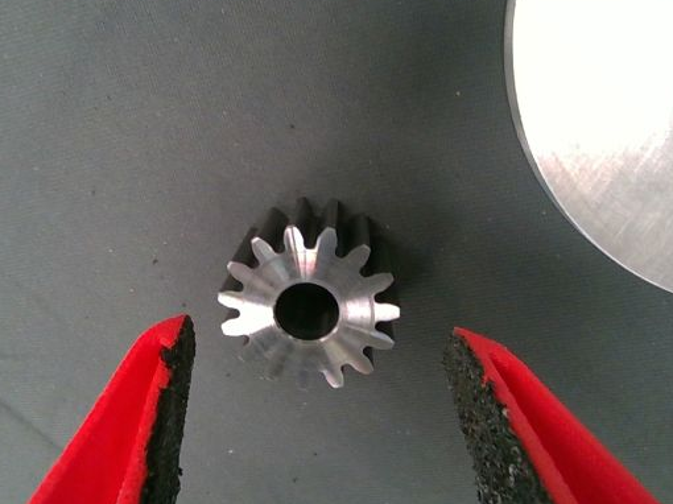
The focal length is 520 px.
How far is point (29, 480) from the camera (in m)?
0.175
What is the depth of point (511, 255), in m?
0.132
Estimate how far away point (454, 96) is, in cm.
12.3
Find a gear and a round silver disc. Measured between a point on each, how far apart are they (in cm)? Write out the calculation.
Gear: pixel (304, 285), depth ≈ 11.9 cm
Round silver disc: pixel (597, 8), depth ≈ 10.9 cm
Offset in the image plane ≈ 8.7 cm
Depth offset = 11.9 - 10.9 = 1.0 cm
Distance = √(offset in the image plane² + depth offset²) = √(8.7² + 1.0²) = 8.8 cm
